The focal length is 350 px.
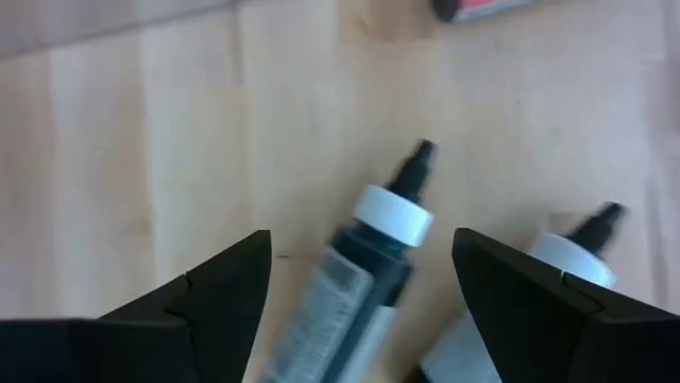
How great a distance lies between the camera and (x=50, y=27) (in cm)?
15.8

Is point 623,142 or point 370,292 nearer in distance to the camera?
point 370,292

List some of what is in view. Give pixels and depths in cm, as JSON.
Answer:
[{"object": "white cap", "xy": [393, 216], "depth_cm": 12.4}]

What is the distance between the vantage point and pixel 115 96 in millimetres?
157

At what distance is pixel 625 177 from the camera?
14.8cm

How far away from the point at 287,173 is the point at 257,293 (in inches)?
2.80

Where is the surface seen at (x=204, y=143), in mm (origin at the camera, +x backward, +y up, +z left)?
(-155, 21, 60)

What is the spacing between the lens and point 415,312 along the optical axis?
0.496 feet

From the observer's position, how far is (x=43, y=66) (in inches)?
6.25

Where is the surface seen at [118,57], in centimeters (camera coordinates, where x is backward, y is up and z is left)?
(-15.7, 6.0, 10.1)

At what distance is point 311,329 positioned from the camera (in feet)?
0.401

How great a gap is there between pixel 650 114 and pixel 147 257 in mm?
232

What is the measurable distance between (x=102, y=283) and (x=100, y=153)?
0.196ft

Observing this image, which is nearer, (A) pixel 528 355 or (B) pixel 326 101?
(A) pixel 528 355

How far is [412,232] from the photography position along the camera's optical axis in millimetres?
127

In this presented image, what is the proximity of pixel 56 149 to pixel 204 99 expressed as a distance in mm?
74

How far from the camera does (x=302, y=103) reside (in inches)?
6.05

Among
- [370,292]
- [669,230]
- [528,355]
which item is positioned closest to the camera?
[528,355]
